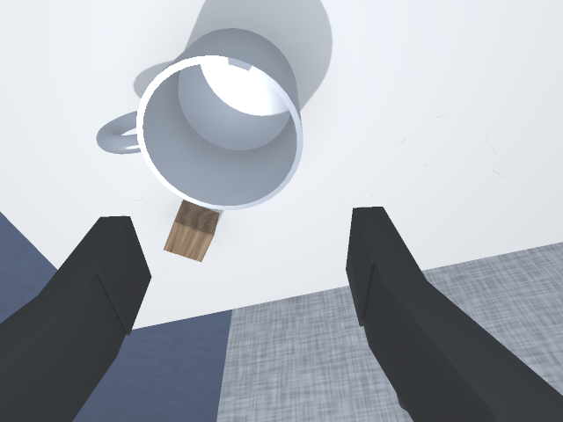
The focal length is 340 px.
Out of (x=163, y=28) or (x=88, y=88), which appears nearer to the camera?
(x=163, y=28)

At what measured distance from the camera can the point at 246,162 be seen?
238mm

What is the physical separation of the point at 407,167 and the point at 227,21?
165 millimetres

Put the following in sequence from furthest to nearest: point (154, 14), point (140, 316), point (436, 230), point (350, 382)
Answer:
point (350, 382), point (140, 316), point (436, 230), point (154, 14)

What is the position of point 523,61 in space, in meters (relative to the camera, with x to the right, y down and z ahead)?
(0.156, -0.097, 0.221)

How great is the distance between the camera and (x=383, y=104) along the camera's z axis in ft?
0.780

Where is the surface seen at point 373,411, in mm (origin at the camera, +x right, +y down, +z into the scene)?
(139, 305, 520)

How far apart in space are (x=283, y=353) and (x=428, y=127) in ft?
1.715

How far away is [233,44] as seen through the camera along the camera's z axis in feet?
0.565

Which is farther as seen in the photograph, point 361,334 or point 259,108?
point 361,334

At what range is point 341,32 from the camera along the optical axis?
21.1 centimetres

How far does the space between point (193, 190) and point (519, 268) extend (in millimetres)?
666

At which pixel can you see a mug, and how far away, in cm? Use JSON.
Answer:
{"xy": [217, 122], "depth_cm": 24.1}

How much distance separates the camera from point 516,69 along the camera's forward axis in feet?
0.736

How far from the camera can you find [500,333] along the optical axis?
21.77 inches

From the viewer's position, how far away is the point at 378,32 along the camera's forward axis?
211 mm

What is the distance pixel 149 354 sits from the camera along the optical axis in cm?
198.2

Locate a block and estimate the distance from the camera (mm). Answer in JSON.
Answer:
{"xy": [192, 231], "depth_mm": 264}

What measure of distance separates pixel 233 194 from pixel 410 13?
15.2cm
